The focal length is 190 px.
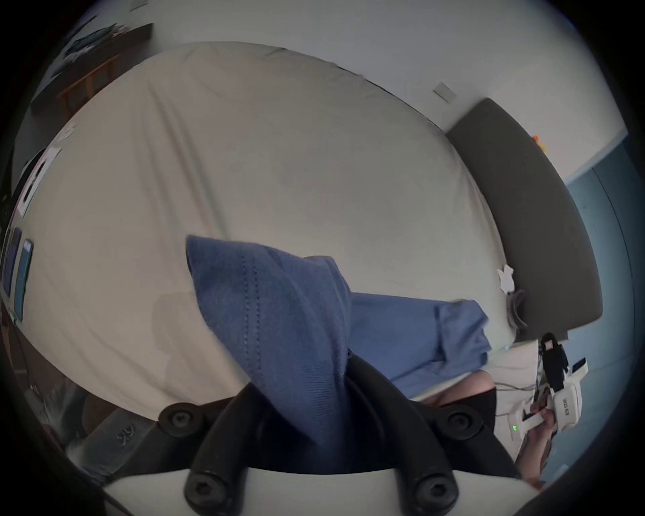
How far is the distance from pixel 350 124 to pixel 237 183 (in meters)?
0.382

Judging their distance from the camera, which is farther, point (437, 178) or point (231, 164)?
point (437, 178)

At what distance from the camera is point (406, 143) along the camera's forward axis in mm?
558

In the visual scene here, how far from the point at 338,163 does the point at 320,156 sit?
0.131ft

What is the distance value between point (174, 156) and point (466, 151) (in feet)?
4.890

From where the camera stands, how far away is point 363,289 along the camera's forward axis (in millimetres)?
282

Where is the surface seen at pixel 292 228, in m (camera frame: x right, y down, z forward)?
(-0.043, -0.044, 0.269)

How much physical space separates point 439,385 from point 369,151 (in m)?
0.561

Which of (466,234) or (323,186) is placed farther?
(466,234)

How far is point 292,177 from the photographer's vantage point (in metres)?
0.299

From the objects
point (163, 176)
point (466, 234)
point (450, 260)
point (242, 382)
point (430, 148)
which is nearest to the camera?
point (242, 382)

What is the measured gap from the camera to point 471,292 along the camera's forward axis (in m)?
0.413

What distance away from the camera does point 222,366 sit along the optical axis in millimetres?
181

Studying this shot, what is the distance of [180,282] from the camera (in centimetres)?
19.0

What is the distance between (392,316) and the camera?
10.95 inches

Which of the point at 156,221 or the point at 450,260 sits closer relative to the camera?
the point at 156,221

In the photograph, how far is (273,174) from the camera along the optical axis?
287 millimetres

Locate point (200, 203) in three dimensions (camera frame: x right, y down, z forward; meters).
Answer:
(-0.171, -0.078, 0.226)

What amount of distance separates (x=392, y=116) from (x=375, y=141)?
0.363 m

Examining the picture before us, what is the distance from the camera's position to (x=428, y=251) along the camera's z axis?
1.246 feet

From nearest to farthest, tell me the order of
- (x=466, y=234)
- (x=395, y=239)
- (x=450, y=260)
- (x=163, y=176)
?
(x=163, y=176)
(x=395, y=239)
(x=450, y=260)
(x=466, y=234)

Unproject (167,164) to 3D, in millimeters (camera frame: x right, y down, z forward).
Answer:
(-252, -154, 217)

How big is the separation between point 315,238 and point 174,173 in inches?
9.80
